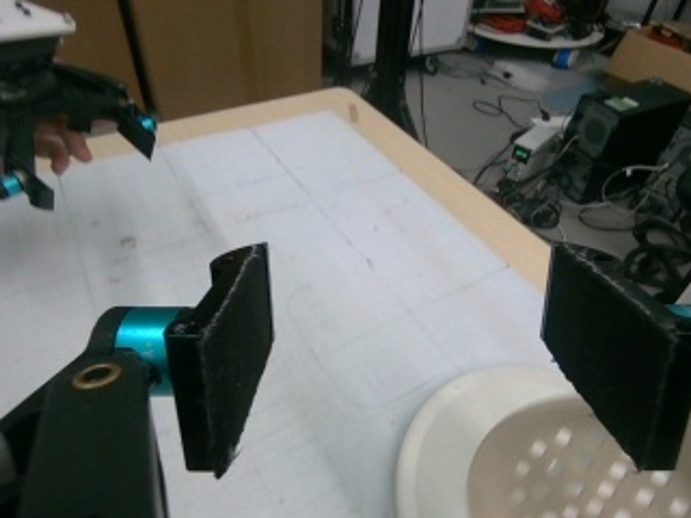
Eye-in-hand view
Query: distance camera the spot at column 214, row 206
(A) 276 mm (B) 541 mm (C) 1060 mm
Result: (B) 541 mm
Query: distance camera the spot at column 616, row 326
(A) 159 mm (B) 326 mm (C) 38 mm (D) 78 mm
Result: (D) 78 mm
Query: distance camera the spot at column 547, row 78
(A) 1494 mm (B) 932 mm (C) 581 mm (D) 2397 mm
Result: (D) 2397 mm
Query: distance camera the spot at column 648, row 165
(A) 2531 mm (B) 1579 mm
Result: (B) 1579 mm
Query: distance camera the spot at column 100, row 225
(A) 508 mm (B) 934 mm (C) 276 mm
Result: (A) 508 mm
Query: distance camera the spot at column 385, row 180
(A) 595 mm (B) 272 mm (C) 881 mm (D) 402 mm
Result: (A) 595 mm
